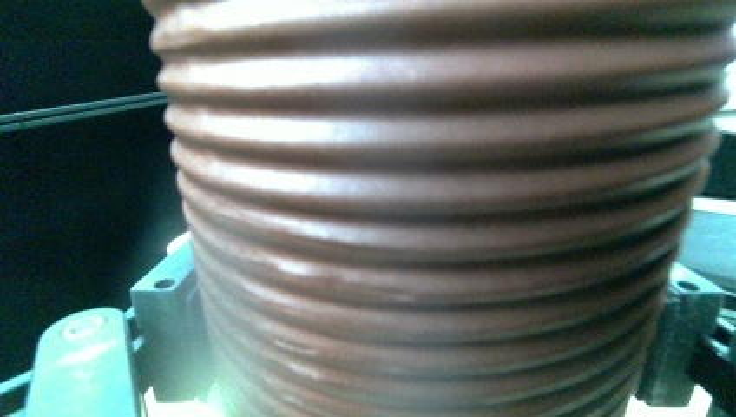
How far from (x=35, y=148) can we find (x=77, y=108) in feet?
0.498

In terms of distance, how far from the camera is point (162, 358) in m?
0.071

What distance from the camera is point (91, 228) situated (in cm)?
108.2

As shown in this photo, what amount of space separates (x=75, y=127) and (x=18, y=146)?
0.137 m

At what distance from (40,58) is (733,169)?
1.648m

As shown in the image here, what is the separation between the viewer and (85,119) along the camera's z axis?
106.9cm

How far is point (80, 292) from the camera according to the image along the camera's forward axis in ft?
3.483

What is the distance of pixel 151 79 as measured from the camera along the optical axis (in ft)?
3.941

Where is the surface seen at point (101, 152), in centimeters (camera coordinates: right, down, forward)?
(-78.0, -16.9, 110.1)

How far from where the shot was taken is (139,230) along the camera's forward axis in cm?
118.5

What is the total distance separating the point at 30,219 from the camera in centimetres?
97.7

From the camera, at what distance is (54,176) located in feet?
3.331

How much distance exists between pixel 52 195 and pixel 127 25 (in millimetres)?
547

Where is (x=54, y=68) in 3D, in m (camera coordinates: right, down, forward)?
(-0.842, -0.380, 1.010)

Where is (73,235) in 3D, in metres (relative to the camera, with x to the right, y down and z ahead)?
(-0.823, 0.073, 1.050)

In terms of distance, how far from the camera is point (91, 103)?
1.077 metres
